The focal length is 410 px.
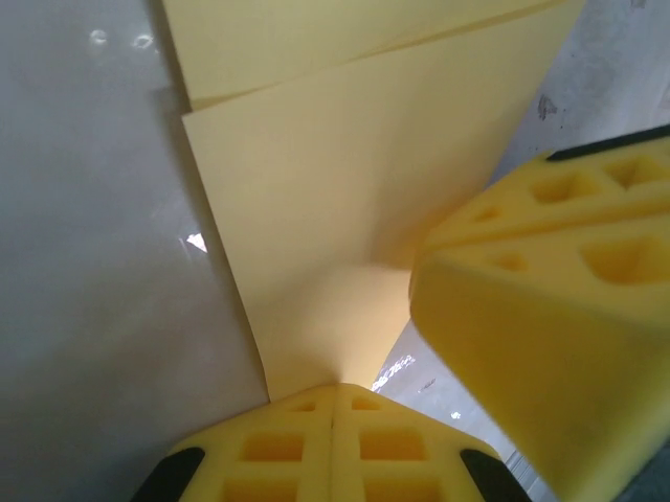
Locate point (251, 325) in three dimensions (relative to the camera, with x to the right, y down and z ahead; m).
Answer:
(-0.013, 0.012, 0.069)

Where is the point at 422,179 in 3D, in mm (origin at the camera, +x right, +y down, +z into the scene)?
(19, -15, 84)

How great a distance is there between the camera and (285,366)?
0.08 m

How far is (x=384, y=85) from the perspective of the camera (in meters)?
0.07

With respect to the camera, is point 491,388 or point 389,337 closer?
point 491,388

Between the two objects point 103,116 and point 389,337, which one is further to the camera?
point 389,337

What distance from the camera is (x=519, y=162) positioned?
112 millimetres

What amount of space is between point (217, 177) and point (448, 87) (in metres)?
0.05

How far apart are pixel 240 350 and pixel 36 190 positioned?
3.9 centimetres

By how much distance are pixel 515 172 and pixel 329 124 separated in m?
0.04

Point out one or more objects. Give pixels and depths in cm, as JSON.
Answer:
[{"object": "part-folded yellow sheet", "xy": [345, 188], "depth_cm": 7.1}]

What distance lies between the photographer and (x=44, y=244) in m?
0.05

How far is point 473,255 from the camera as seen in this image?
6.3 cm

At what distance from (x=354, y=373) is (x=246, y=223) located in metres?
0.05

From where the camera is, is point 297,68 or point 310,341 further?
point 310,341

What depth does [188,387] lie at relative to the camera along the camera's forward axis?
0.07 meters

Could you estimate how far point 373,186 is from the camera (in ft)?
0.25

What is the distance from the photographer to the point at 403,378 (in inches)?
4.45
